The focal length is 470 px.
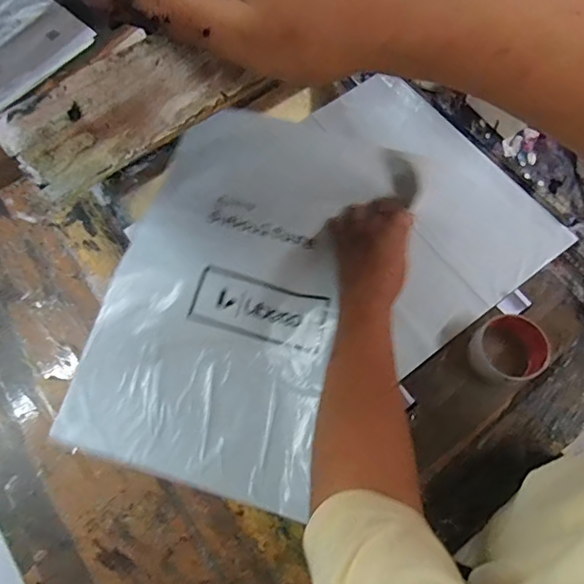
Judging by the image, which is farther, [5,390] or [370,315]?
[5,390]

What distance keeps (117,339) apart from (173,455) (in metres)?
0.167

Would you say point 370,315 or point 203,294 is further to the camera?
point 203,294

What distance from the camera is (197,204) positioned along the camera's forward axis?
64.1 centimetres

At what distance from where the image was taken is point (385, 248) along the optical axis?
52.0cm

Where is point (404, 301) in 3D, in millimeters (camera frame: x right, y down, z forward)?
(154, 13, 640)

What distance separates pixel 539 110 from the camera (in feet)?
0.730

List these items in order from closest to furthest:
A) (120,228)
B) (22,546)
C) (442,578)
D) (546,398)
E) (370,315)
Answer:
1. (442,578)
2. (370,315)
3. (22,546)
4. (546,398)
5. (120,228)

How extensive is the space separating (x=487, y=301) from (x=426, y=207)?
15.7cm

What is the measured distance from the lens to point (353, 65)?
206 millimetres

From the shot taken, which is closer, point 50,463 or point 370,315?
point 370,315

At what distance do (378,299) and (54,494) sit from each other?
0.442 metres

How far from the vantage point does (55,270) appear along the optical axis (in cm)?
65.8

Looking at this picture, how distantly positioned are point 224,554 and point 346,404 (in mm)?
276

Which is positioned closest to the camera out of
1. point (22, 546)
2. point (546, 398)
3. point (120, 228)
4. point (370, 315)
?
point (370, 315)

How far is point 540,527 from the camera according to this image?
0.331 m

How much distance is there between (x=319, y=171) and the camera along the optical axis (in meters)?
0.667

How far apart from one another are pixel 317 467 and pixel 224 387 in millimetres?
262

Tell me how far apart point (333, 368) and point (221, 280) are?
0.244 metres

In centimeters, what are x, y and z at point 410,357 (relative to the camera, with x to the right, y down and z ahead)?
(15.6, 8.5, 61.2)

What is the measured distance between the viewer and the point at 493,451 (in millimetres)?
565

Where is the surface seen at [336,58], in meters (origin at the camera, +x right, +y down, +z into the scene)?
(0.019, -0.101, 0.203)

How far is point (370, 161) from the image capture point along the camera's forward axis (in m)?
0.651
